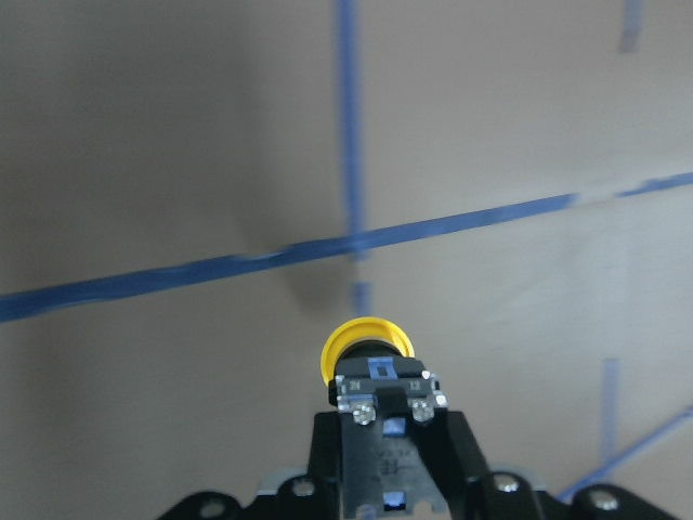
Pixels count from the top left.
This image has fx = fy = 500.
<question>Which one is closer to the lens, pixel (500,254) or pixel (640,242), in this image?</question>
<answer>pixel (500,254)</answer>
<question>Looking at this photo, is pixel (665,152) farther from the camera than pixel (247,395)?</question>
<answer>yes</answer>
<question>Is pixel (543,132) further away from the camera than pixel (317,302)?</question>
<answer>yes</answer>
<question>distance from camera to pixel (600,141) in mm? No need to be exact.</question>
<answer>It's roughly 327 millimetres from the lens.</answer>
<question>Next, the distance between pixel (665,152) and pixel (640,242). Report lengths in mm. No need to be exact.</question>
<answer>Best guess: 67 millimetres.</answer>
